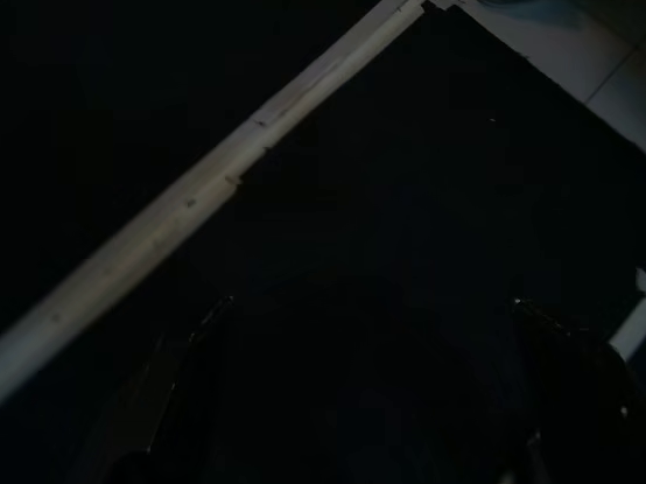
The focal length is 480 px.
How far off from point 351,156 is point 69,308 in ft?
1.249

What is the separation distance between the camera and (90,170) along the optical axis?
0.591m

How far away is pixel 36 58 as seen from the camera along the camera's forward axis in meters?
0.633

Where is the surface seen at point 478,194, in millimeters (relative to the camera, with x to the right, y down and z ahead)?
(206, -63, 619)

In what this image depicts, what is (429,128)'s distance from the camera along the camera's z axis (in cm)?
64.5

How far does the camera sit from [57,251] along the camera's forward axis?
559 millimetres

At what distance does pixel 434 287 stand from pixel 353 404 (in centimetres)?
16.9

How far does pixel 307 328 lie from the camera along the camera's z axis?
0.554 metres

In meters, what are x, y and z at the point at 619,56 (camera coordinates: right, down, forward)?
(0.474, -0.297, 0.735)

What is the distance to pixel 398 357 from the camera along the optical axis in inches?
21.70

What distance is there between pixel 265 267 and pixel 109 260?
0.591ft

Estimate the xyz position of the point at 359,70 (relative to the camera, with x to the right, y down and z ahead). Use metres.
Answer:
(0.052, -0.242, 0.665)

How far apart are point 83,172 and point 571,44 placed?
0.735 meters

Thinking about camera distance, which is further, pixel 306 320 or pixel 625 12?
pixel 625 12

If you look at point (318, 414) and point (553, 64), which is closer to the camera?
point (318, 414)

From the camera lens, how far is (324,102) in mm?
645

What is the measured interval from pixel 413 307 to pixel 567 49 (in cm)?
49.3

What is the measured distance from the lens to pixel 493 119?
0.659m

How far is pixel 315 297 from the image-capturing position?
56.5 cm

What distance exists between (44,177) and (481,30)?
2.094 feet
